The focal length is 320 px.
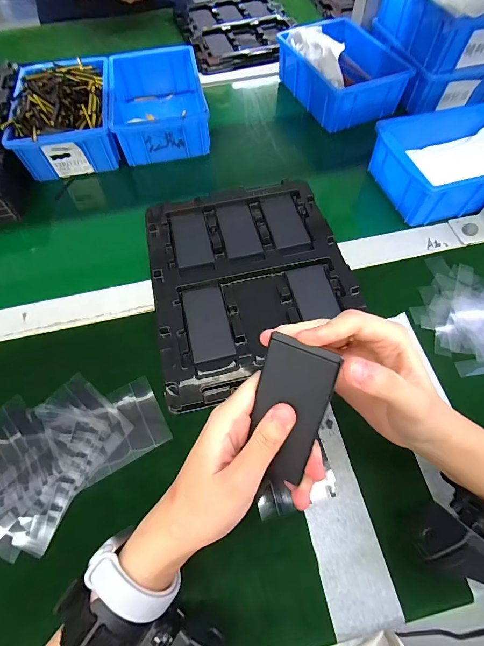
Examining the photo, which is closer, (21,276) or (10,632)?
(10,632)

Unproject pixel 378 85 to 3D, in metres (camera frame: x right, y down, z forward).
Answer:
(0.200, -0.348, 0.469)

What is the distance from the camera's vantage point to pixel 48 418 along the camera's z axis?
30.8 cm

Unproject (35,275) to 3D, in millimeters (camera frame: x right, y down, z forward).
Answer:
(-352, -81, 546)

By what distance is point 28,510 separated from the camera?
0.890ft

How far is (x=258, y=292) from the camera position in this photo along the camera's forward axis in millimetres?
364

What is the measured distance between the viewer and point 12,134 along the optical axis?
428 millimetres

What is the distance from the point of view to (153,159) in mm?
479

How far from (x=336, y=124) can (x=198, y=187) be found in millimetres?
239

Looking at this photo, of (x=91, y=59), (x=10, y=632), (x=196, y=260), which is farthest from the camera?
(x=91, y=59)

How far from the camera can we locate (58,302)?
1.230ft

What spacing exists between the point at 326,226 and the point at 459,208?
16.9 centimetres

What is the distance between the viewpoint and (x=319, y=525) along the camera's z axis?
0.852ft

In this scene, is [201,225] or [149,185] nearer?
[201,225]

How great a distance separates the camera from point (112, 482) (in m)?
0.277

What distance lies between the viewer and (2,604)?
0.804ft

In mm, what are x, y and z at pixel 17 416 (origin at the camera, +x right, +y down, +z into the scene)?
(-217, 91, 310)

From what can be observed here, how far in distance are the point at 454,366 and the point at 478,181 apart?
0.225 meters

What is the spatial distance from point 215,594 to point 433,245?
420 mm

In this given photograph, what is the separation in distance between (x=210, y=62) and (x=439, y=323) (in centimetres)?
61.8

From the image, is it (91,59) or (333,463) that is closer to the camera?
(333,463)

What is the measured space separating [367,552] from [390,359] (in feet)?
0.528

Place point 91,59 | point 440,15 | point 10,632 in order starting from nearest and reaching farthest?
point 10,632, point 440,15, point 91,59
